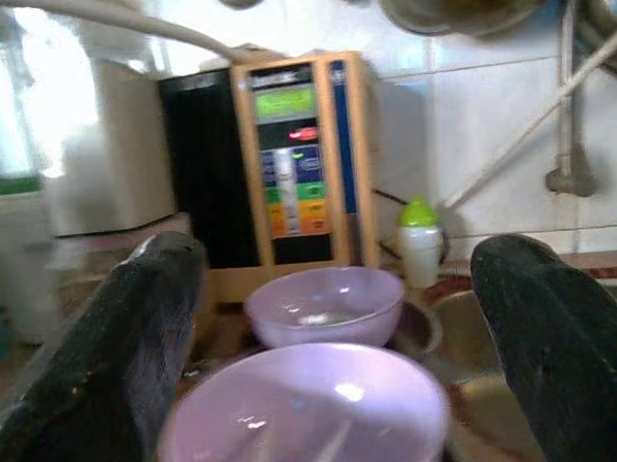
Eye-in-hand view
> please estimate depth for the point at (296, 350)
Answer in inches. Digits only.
12.0
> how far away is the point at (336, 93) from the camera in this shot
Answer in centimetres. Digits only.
44.2
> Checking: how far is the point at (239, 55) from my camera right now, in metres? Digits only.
0.452
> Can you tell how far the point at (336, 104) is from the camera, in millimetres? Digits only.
444
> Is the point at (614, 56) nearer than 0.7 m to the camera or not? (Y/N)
Y
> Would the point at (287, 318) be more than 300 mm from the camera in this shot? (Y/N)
Y
